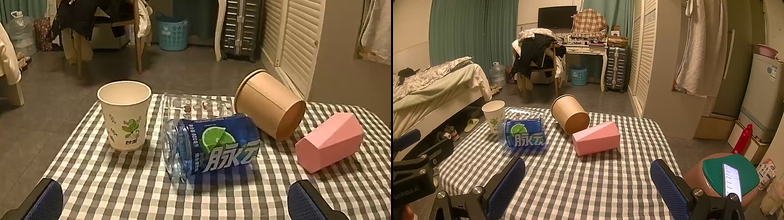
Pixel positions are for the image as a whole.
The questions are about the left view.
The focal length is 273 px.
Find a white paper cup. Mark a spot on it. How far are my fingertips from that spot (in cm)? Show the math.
Where the fingertips would meet: pixel (174, 175), depth ≈ 13.1 cm
White paper cup: pixel (124, 115), depth ≈ 33.4 cm
Ahead = object depth − fingertip depth = 33.4 − 13.1 = 20.3 cm
Right of the fingertips ≈ -6.3 cm
Down from the fingertips ≈ -2.1 cm
Straight-line distance = √(ahead² + right² + down²) = √(20.3² + (-6.3)² + (-2.1)²) = 21.4 cm
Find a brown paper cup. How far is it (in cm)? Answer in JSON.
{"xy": [268, 104], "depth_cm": 37.2}
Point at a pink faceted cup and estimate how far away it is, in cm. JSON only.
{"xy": [329, 141], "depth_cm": 30.7}
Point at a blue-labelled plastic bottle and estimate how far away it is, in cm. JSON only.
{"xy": [212, 149], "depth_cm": 29.8}
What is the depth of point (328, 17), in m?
1.023
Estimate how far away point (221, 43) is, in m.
2.311
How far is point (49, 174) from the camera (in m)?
0.317
